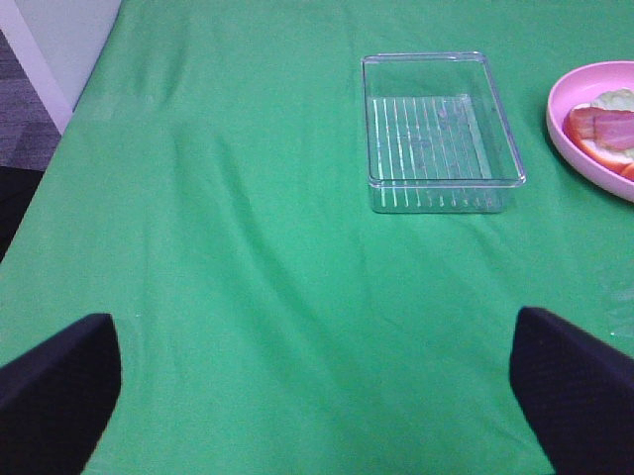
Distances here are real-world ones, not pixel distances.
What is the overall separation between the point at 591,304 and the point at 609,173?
0.122 m

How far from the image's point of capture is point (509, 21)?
66.0 cm

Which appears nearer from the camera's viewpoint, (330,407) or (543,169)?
(330,407)

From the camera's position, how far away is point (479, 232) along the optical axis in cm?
44.1

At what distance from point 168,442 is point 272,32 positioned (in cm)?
51.6

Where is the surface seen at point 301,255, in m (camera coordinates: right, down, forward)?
(-0.012, 0.035, 0.428)

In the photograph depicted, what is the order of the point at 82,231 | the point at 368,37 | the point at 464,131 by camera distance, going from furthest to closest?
the point at 368,37
the point at 464,131
the point at 82,231

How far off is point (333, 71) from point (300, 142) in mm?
130

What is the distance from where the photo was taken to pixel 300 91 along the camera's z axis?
1.889 ft

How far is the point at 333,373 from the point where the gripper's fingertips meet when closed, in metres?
0.257

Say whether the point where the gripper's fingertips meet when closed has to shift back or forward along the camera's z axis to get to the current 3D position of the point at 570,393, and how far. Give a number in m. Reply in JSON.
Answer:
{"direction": "back", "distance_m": 0.023}

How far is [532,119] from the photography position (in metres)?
0.535

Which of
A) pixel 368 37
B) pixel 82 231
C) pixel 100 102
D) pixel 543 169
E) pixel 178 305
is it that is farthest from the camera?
pixel 368 37

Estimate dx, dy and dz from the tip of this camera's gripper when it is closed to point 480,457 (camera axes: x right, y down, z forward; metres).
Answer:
(0.109, 0.128, 0.205)

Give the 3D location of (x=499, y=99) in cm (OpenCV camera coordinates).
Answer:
(18.1, -11.4, 48.3)

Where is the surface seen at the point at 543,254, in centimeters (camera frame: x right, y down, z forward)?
(19.7, 3.4, 42.5)

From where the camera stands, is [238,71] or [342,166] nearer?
[342,166]

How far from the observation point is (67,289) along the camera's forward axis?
0.412m

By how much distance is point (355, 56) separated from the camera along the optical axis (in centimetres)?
61.7

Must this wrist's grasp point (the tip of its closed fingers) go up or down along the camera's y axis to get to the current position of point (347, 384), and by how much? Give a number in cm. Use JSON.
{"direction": "down", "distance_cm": 9.1}

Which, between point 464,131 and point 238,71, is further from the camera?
point 238,71

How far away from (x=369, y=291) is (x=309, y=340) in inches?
2.60

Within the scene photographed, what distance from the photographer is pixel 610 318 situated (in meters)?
0.386

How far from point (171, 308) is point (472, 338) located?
0.783 ft

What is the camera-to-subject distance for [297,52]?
626 millimetres

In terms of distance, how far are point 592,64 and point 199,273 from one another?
0.474 meters

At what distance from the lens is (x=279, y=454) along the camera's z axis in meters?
0.330
